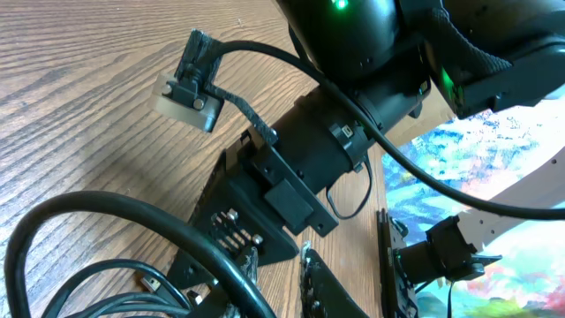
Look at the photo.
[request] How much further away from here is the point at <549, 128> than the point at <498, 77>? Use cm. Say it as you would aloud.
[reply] seventy centimetres
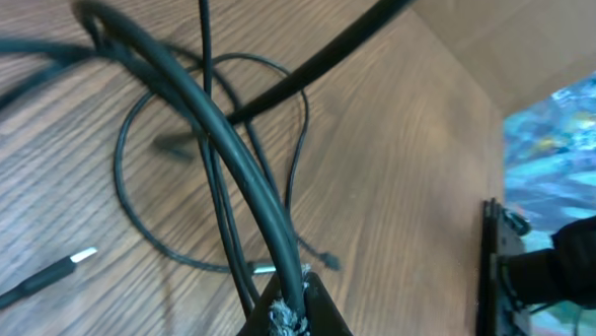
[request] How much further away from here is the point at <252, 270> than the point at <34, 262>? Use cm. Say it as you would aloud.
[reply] seven centimetres
